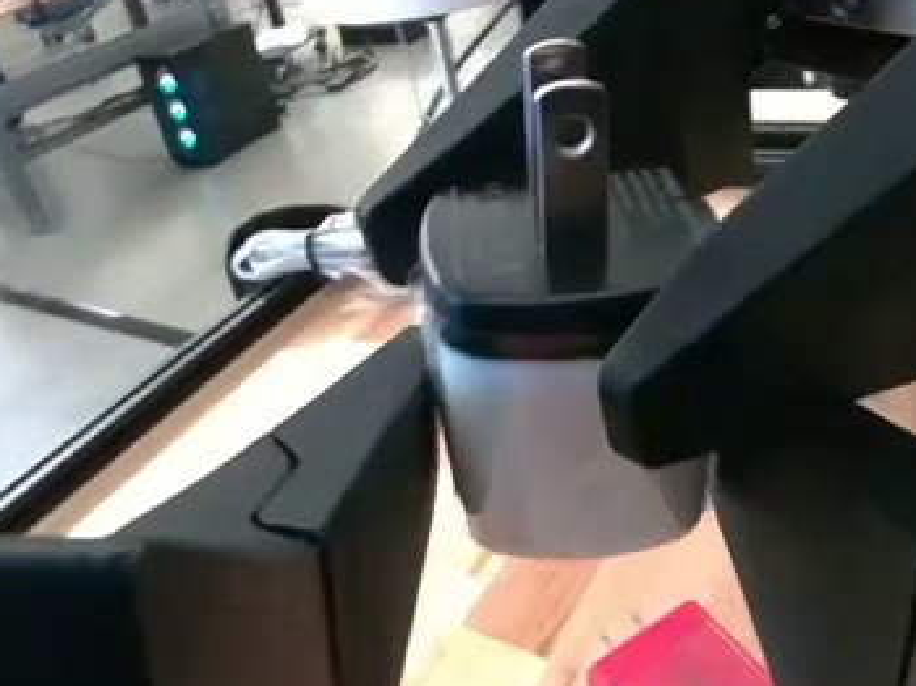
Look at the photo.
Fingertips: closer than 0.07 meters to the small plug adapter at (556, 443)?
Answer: Yes.
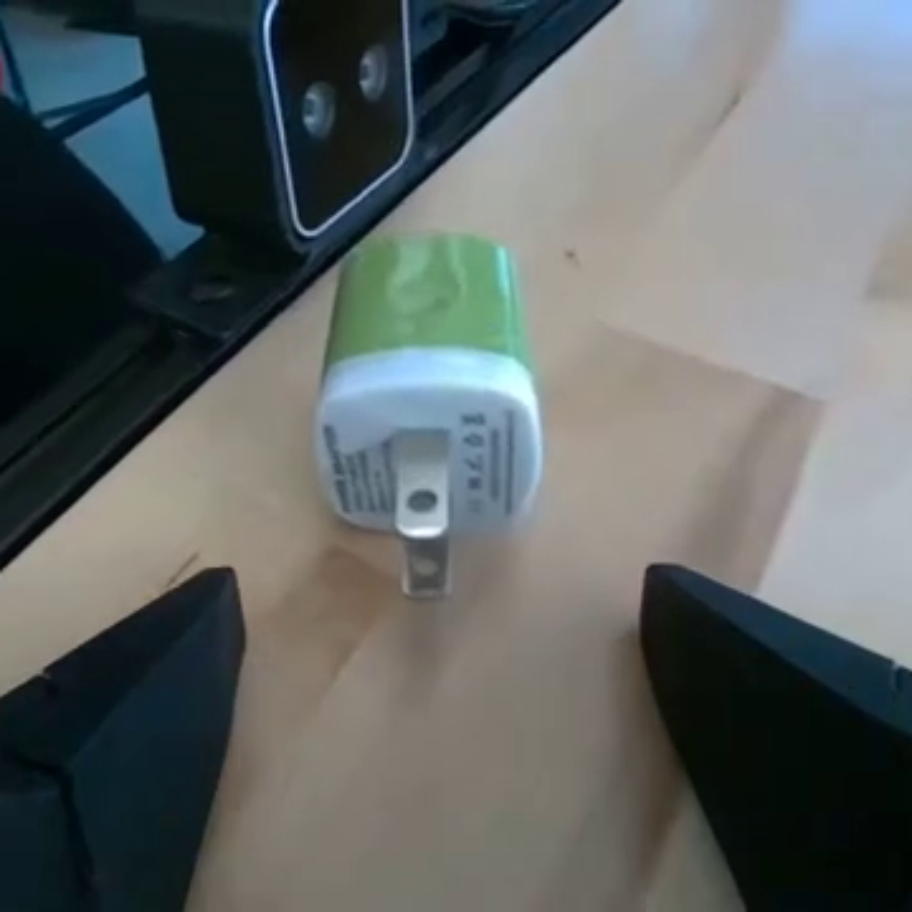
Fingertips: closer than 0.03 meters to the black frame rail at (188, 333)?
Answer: No.
